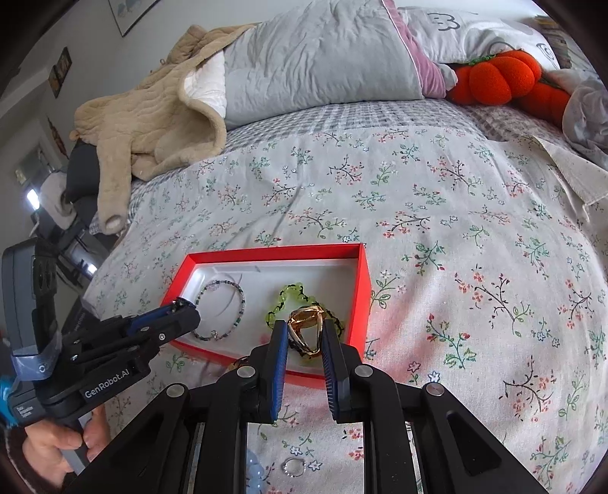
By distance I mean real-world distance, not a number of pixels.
Between point (253, 434) and point (203, 311), how far is it?
Answer: 116 millimetres
Give me the range from the camera to point (203, 311).
Answer: 198 millimetres
Quick check: how far is point (364, 220) from point (499, 310)?
Answer: 166 millimetres
What's the distance from my viewpoint to point (499, 310)?
Answer: 142 millimetres
Estimate the camera's range to point (253, 434).
Answer: 142 millimetres
Is point (470, 405) out past 200 millimetres from the camera?
Answer: no
